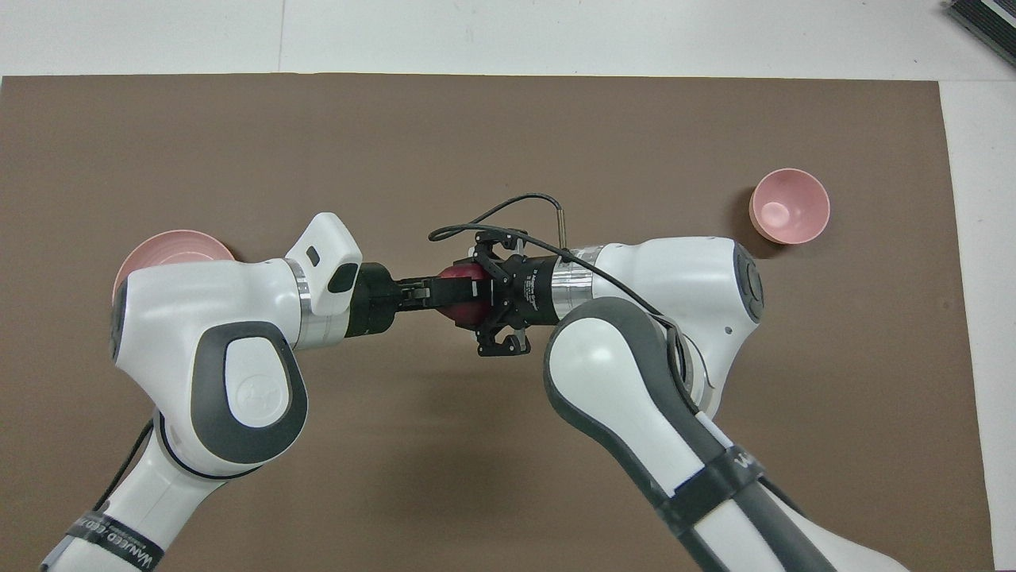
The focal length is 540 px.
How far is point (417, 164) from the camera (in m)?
0.906
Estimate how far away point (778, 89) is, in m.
0.931
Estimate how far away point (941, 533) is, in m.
0.836
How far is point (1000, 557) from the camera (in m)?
0.826
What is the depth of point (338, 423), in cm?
84.8
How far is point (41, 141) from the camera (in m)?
0.913
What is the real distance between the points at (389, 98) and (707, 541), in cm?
82.6
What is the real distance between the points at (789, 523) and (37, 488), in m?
1.020
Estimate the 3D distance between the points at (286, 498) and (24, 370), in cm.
46.3
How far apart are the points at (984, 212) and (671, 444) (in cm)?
90.5
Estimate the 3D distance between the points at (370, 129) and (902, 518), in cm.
104.9
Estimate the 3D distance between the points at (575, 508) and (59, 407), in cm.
81.2
